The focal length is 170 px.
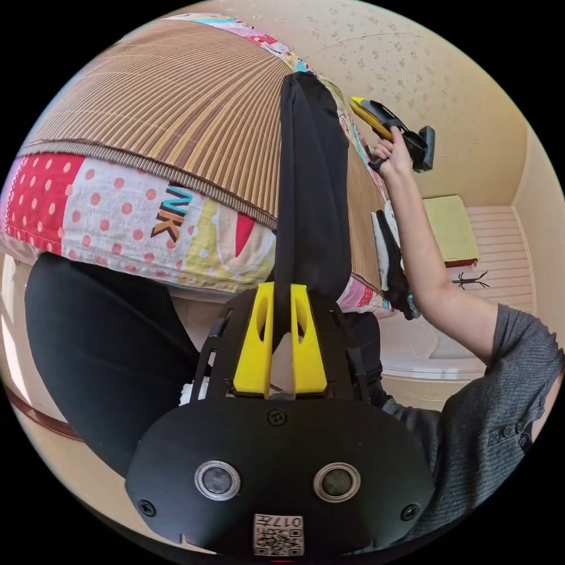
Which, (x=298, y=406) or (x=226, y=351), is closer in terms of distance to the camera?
(x=298, y=406)

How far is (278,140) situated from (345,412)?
344mm

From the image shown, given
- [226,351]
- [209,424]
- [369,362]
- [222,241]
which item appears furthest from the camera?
[369,362]

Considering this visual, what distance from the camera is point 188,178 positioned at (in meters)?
0.118

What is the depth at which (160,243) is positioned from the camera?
0.126 meters

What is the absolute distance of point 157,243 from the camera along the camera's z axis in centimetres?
12.4

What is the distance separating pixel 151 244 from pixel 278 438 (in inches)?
6.66

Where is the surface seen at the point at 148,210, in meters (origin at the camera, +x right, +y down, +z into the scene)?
(-0.120, -0.068, 0.106)

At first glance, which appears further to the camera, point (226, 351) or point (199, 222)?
point (199, 222)

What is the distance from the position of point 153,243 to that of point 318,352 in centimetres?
16.2

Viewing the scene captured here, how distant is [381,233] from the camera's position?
63.1cm

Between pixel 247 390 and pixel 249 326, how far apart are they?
35mm

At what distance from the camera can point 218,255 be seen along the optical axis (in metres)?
0.170

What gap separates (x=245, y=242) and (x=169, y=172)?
0.110 meters

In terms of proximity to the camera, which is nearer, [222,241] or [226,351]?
[226,351]

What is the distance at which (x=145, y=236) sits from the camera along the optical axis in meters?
0.113

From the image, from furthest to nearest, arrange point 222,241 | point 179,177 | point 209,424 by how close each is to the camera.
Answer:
1. point 222,241
2. point 179,177
3. point 209,424

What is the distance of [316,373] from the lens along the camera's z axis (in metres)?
0.066

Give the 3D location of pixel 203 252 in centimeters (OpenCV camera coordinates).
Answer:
(-8.5, -3.7, 15.8)

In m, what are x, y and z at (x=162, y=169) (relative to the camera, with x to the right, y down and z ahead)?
(-0.109, -0.105, 0.099)

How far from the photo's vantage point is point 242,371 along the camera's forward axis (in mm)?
66

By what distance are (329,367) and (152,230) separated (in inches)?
6.75

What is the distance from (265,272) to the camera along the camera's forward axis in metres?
0.219
